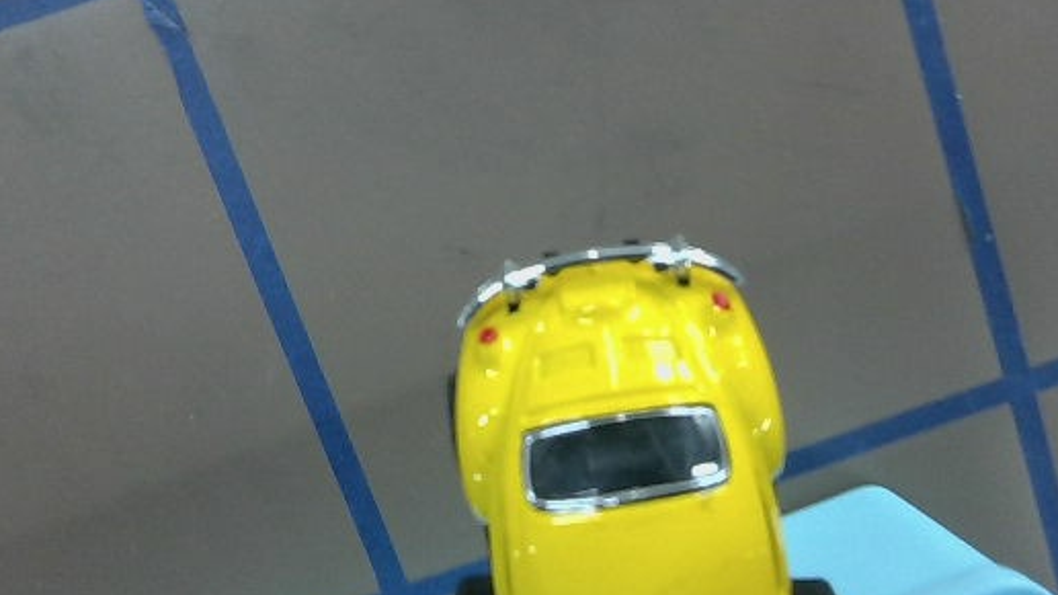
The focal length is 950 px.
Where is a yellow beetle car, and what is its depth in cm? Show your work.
Pixel: (618, 421)
Edge pixels: (485, 521), (776, 507)
Apparent size = sqrt((776 - 485)**2 + (521 - 507)**2) = 291 px
True size ~ 4.1 cm
Depth = focal length * true size / apparent size = 950 * 4.1 / 291 = 13.4 cm
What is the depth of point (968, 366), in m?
0.340
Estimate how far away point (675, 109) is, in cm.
32.3
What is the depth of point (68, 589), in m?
0.348
